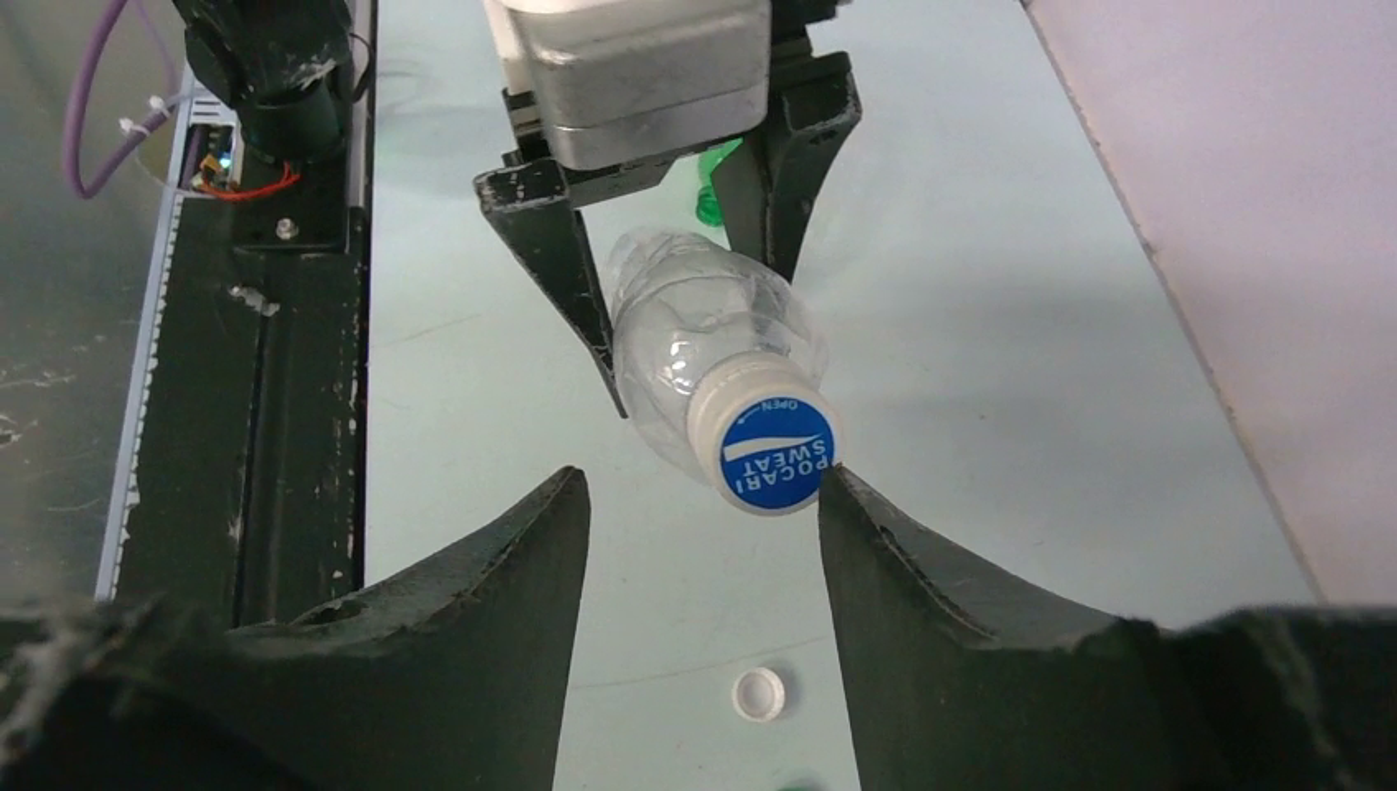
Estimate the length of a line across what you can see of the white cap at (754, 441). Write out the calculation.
Actual size ≈ 2.8 cm
Edges: (710, 479), (815, 391)
Size in the image = √((815 − 710)² + (479 − 391)²) = 137 px
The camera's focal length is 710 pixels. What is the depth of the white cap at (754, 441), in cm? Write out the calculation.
Depth = focal length × actual size ÷ size in the image = 710 × 2.8 ÷ 137 = 14.5 cm
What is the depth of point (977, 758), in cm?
6.2
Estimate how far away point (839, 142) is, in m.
0.194
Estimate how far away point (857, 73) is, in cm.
71.4
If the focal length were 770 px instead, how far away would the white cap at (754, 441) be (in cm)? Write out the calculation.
Depth = focal length × actual size ÷ size in the image = 770 × 2.8 ÷ 137 = 15.7 cm
